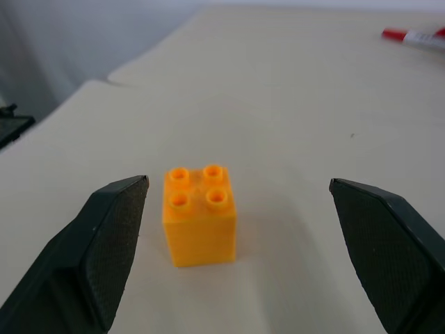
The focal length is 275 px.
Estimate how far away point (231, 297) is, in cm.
11.8
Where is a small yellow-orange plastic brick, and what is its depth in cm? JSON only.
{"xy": [199, 215], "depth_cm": 11.2}
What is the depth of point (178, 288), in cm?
11.9
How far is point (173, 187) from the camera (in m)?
0.123
